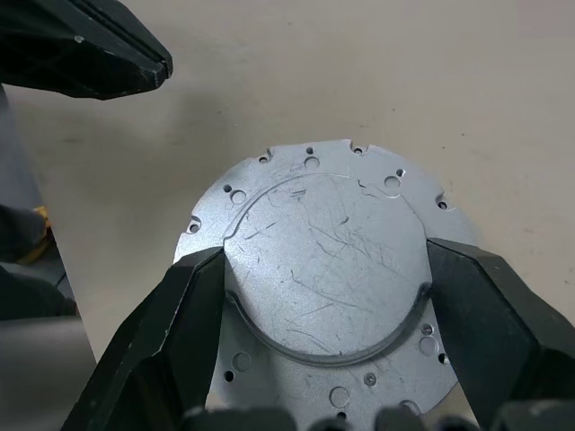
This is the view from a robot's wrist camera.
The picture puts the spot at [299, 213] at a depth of 101 mm.
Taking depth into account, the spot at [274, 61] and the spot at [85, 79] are 98 mm apart.
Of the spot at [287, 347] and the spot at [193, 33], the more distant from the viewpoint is the spot at [193, 33].
